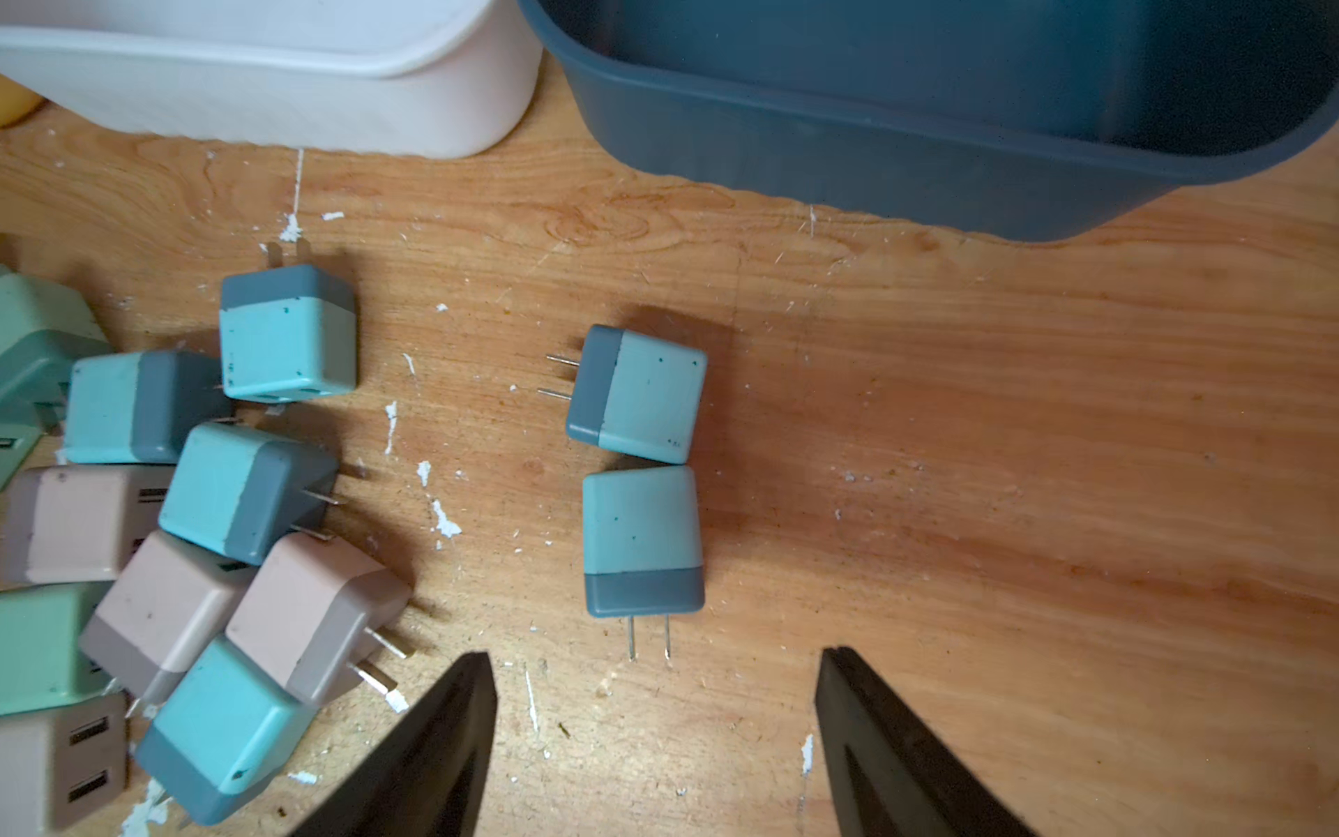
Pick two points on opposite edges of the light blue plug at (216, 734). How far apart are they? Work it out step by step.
Actual size ≈ 4.5 cm
Edges: (169, 699), (273, 777)
Size in pixels = √((273 − 169)² + (777 − 699)²) = 130 px
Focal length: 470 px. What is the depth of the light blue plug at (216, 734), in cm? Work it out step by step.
Depth = focal length × actual size / size in pixels = 470 × 4.5 / 130 = 16.3 cm
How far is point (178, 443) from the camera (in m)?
0.183
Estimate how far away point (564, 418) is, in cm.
19.5
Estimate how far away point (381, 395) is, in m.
0.201
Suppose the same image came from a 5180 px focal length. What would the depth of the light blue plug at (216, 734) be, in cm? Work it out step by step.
Depth = focal length × actual size / size in pixels = 5180 × 4.5 / 130 = 179.3 cm
